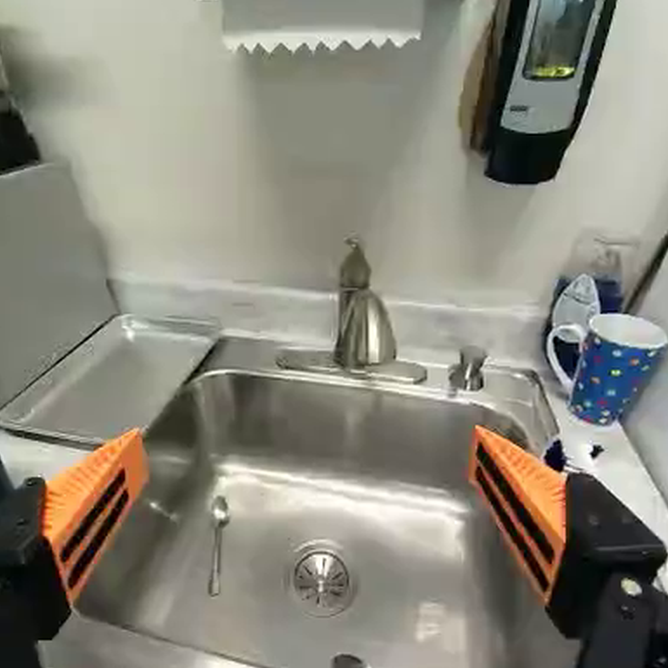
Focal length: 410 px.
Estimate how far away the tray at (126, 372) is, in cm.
71.5
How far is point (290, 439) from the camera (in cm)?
76.1
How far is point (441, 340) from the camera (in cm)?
75.0
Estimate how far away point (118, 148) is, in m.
0.713
